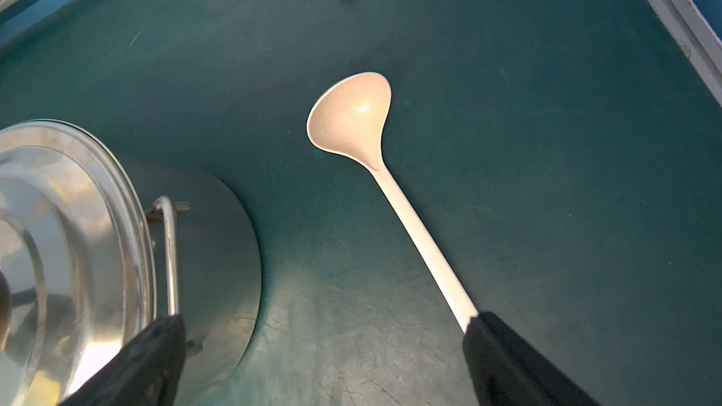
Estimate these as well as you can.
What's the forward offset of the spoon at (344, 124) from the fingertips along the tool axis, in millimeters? Something like 246 millimeters.
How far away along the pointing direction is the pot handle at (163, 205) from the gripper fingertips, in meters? Something like 0.127 meters.
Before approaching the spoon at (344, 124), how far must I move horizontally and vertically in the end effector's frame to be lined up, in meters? To center the spoon at (344, 124) on the tool axis, the gripper moves 0.021 meters right and 0.026 meters down.
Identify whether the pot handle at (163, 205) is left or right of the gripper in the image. Hmm, left.
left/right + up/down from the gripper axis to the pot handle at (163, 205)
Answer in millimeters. The gripper should go 117 millimeters left and 40 millimeters down.
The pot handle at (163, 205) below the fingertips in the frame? No.
